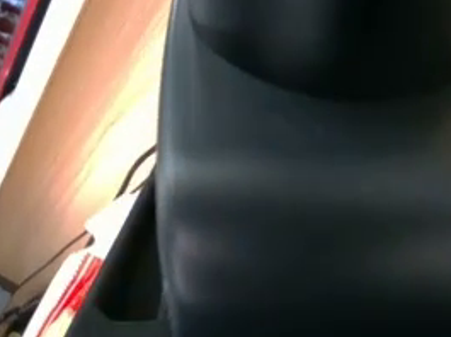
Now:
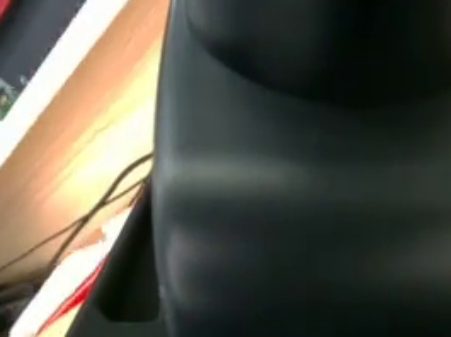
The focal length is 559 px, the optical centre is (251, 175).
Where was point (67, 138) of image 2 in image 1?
[75, 138]
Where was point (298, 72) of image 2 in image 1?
on the gripper
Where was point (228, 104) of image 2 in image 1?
on the gripper
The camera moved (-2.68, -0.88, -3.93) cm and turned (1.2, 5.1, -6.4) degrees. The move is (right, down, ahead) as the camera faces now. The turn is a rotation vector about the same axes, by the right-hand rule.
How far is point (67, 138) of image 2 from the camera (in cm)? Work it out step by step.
Same point in image 1: (75, 138)
Lens distortion: small
Without the rotation = (75, 138) rotated by (-1.2, -5.1, 6.4) degrees = (24, 126)
Parallax in x = 24 − 67 = -43 px
Pixels from centre = 24 − 251 = -227 px
Depth = (focal length × move right − pixels from centre × move ahead) ÷ parallax = (559 × (-2.68) − (-227) × (-3.93)) ÷ (-43) = (-1498.12 − 892.11) ÷ (-43) = -2390.23 ÷ (-43) = 55.6 cm
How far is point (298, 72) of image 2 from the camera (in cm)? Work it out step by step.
Same point in image 1: it moves with the camera, so can't triangulate
Estimated depth ≈ 5.3 cm
